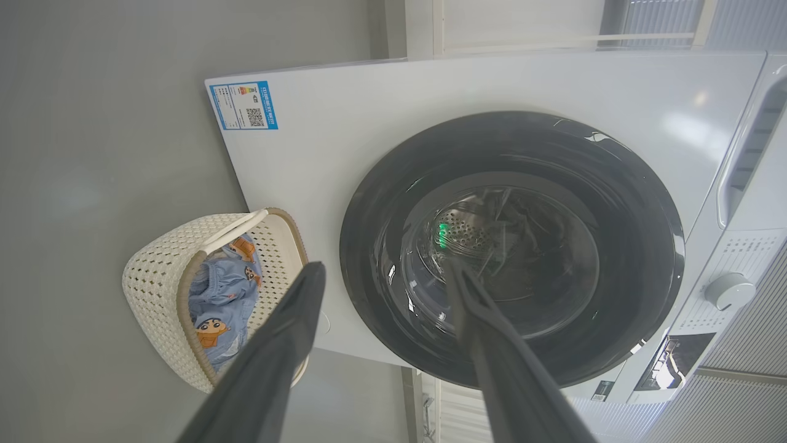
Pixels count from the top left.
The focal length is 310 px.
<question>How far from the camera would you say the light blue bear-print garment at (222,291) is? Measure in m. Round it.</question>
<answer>0.43</answer>
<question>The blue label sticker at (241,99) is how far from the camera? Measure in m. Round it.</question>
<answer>0.44</answer>
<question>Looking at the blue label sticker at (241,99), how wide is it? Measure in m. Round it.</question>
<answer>0.06</answer>
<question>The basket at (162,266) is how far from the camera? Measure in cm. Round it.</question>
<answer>35</answer>
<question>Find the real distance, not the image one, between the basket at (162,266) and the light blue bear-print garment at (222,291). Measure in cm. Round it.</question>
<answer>10</answer>
